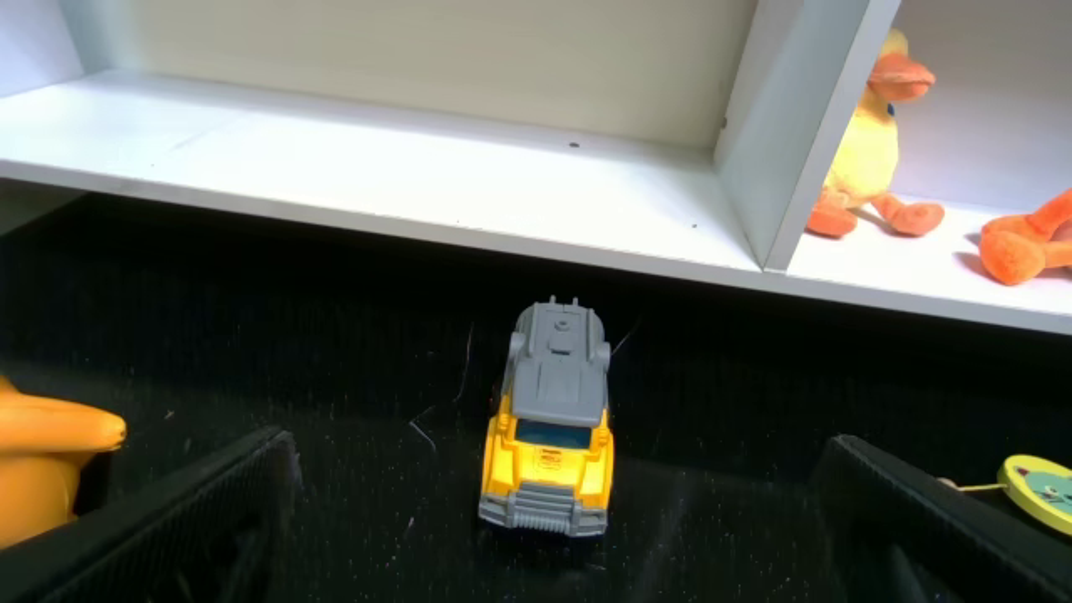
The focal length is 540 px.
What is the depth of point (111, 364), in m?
0.311
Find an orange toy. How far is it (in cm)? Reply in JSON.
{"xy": [1022, 250], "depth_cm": 31.0}
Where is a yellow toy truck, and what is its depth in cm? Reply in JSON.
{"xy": [548, 446], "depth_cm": 23.5}
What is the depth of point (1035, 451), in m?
0.335
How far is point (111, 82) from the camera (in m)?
0.431
